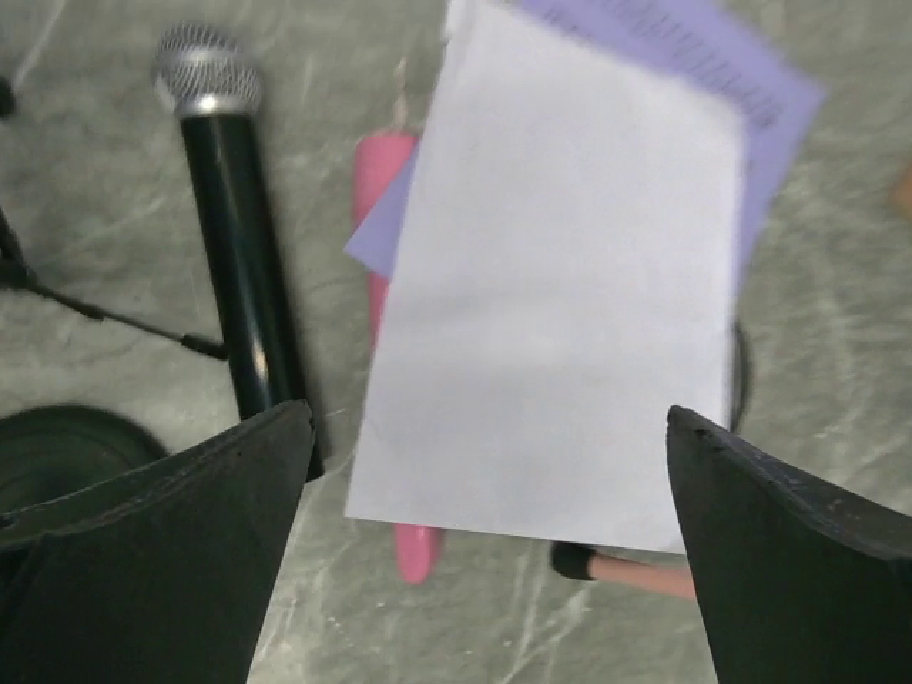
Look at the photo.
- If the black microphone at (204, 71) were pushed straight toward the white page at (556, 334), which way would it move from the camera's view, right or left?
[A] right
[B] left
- A
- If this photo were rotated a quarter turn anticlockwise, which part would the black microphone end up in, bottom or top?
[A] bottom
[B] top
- A
